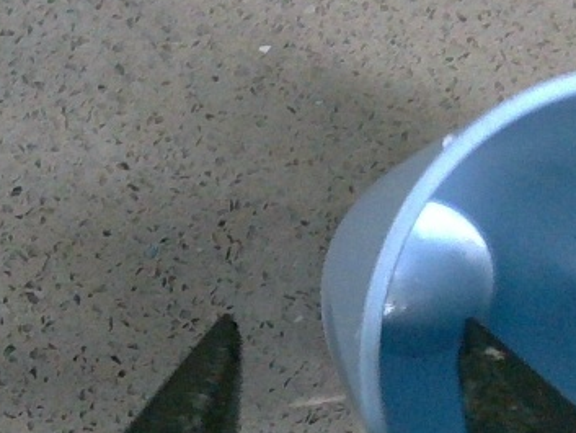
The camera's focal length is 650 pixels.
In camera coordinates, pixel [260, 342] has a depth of 18 cm.
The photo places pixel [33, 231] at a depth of 17 cm.
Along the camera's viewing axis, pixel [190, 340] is 18 cm out.
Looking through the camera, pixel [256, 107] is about 19 cm away.
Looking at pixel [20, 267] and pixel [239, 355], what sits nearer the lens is pixel [239, 355].
